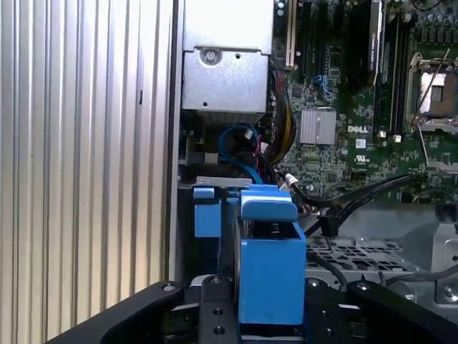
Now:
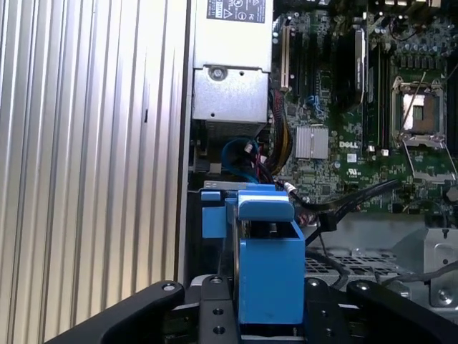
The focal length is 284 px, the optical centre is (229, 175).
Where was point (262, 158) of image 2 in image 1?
[263, 145]
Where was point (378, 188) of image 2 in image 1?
[387, 184]
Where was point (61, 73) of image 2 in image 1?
[49, 50]
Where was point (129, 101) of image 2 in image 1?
[123, 81]
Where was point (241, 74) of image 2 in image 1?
[237, 56]
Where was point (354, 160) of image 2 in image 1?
[363, 146]
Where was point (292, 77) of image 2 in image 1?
[298, 53]
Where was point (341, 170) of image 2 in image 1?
[349, 156]
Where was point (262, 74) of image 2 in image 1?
[262, 56]
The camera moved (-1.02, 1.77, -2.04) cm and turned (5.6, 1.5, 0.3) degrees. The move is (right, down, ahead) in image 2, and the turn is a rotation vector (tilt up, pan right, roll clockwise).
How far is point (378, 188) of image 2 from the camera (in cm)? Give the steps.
In image 1: (387, 184)
Lens distortion: small
Without the rotation = (387, 184) rotated by (-5.6, -1.5, -0.3) degrees = (379, 211)
Disparity in y = 211 − 188 = 23 px
Pixels from centre = 211 − 175 = 36 px
Depth = (focal length × move down − pixels from centre × move ahead) ÷ disparity = (284 × 1.77 − 36 × (-2.04)) ÷ 23 = (502.68 − (-73.44)) ÷ 23 = 576.12 ÷ 23 = 25.0 cm
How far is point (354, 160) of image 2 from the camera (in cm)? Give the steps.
In image 1: (363, 146)
Lens distortion: small
Without the rotation = (363, 146) rotated by (-5.6, -1.5, -0.3) degrees = (353, 173)
Disparity in y = 173 − 160 = 13 px
Pixels from centre = 173 − 175 = -2 px
Depth = (focal length × move down − pixels from centre × move ahead) ÷ disparity = (284 × 1.77 − (-2) × (-2.04)) ÷ 13 = (502.68 − 4.08) ÷ 13 = 498.6 ÷ 13 = 38.4 cm
